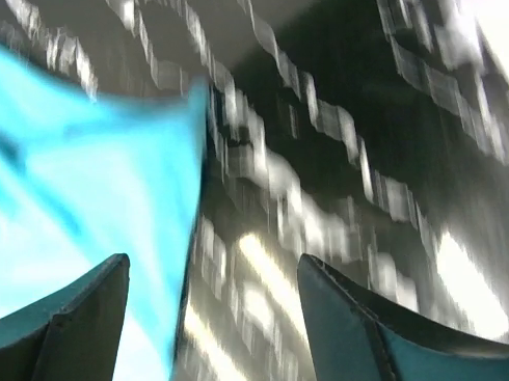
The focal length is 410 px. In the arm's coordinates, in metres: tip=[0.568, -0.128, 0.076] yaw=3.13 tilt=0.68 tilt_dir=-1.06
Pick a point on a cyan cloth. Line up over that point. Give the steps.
Cyan cloth: at (50, 180)
Going straight down, the gripper lands at: (261, 215)
Gap right in the image ≈ -0.123 m
Gap up in the image ≈ 0.012 m
Image right, in the arm's axes = (cos(yaw), sin(yaw)) = (cos(3.13), sin(3.13)) = (-1.000, 0.012)
Image up, in the arm's axes = (-sin(yaw), cos(yaw)) = (-0.012, -1.000)
Move = gap right * image right + gap up * image up = -0.123 * (-1.000, 0.012) + 0.012 * (-0.012, -1.000) = (0.123, -0.013) m
Goal = tip + move = (0.568, -0.128) + (0.123, -0.013) = (0.691, -0.141) m
Length of the move = sqrt(0.123^2 + (-0.013)^2) = 0.124 m
Lined up to begin with (within 0.02 m)? 0.124 >= 0.02, so no
